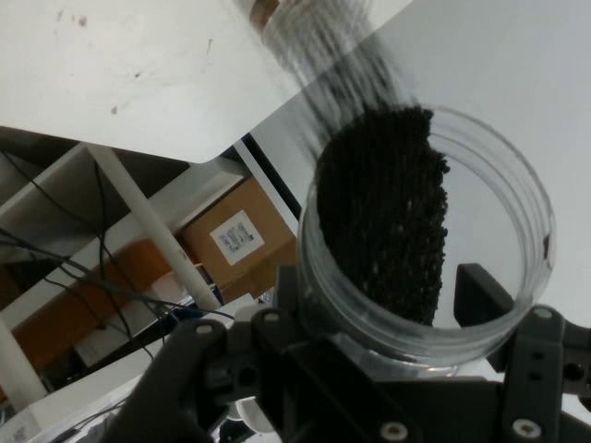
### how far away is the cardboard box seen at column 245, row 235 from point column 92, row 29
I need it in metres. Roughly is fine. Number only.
0.91

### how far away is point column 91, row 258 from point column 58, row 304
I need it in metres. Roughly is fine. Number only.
0.12

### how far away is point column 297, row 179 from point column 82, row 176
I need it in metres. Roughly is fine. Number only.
0.62

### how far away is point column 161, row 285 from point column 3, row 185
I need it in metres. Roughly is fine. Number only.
0.56

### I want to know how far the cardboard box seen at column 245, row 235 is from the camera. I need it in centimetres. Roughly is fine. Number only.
128

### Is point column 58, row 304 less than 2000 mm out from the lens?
yep

